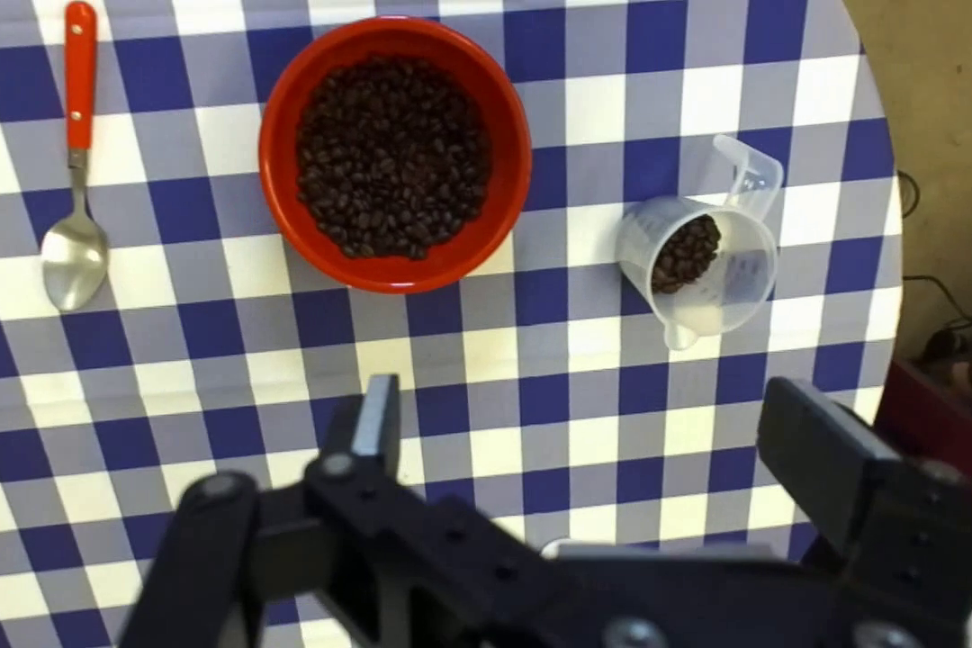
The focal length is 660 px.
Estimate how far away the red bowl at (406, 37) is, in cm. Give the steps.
Physical span ≈ 16.2 cm
Opposite edges: (259, 155), (531, 155)
Span in pixels = 531 - 259 = 272 px
Distance = focal length * physical span / span in pixels = 660 * 16.2 / 272 = 39.3 cm
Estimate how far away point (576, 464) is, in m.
0.548
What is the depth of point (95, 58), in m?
0.409
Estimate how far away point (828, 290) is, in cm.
51.2
